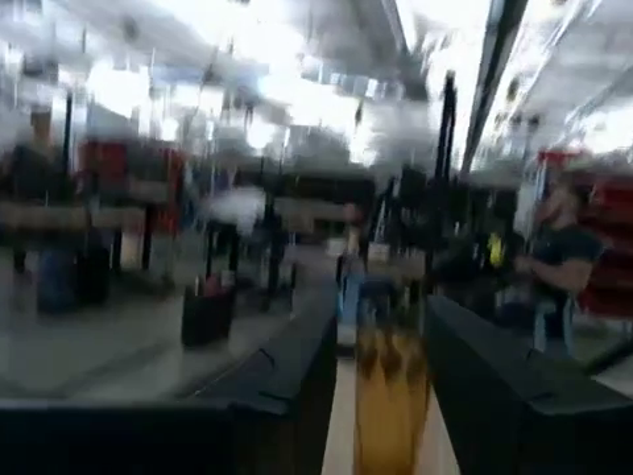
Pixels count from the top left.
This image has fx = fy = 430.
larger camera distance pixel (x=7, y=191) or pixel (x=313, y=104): pixel (x=313, y=104)
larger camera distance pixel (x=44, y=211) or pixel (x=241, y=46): pixel (x=241, y=46)
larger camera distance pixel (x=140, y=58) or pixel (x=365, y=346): pixel (x=140, y=58)
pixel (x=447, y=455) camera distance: 0.49 metres
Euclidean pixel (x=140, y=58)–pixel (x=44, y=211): 1.63 metres
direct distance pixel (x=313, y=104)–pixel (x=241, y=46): 0.88 metres
